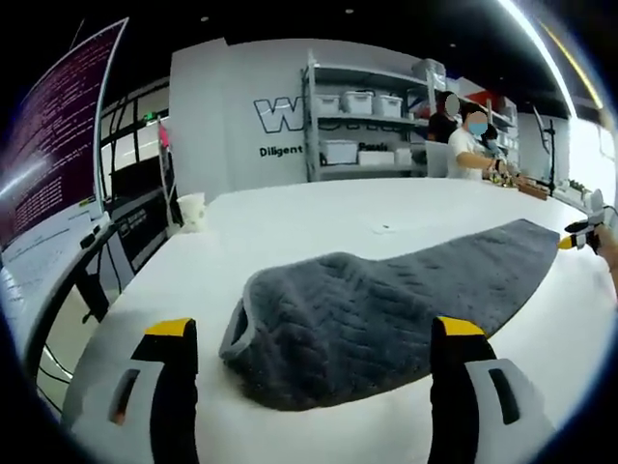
The z-distance from the camera to the white table near (289, 218) is 47.8 centimeters.
Measured from the camera, the grey towel near (387, 301) is 18.4 centimeters away.
Point (172, 172) sits 188.1 centimeters from the camera.
From the lens, point (227, 104) is about 200.4 centimeters away.
